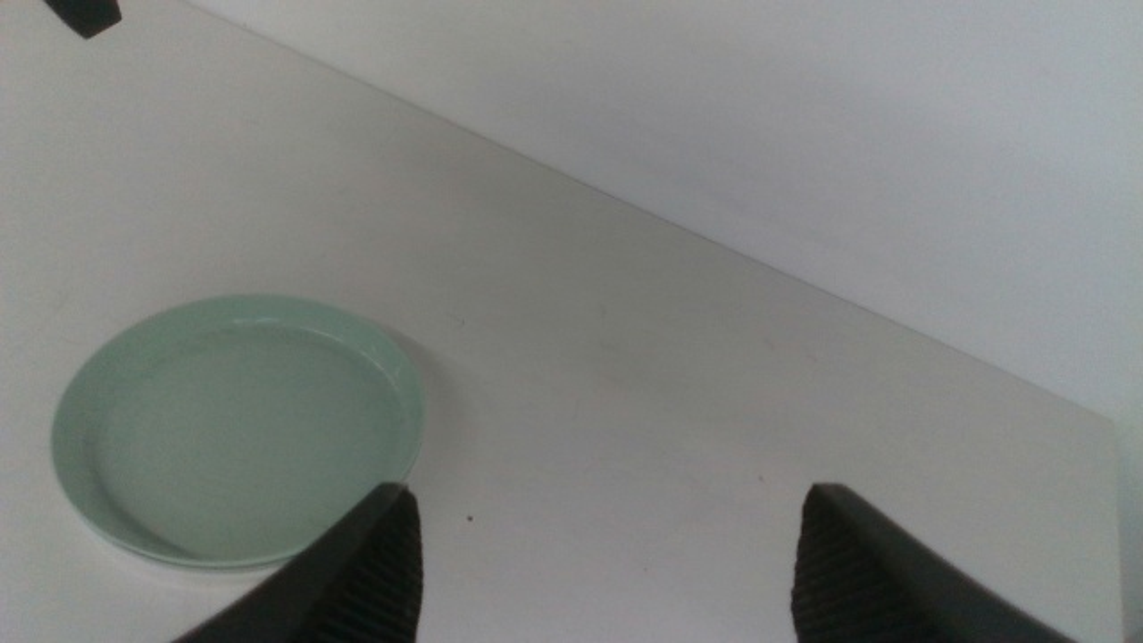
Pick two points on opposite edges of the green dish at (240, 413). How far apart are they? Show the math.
Actual span ~ 18.7 cm
Edges: (91, 524), (376, 327)
Apparent span = sqrt((376 - 91)**2 + (524 - 327)**2) = 346 px
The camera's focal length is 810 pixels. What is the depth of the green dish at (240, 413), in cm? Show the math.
Depth = focal length * actual span / apparent span = 810 * 18.7 / 346 = 43.8 cm
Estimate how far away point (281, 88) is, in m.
0.709
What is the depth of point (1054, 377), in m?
0.630
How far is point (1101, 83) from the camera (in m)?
0.505
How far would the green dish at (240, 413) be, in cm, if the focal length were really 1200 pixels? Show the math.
Depth = focal length * actual span / apparent span = 1200 * 18.7 / 346 = 64.9 cm
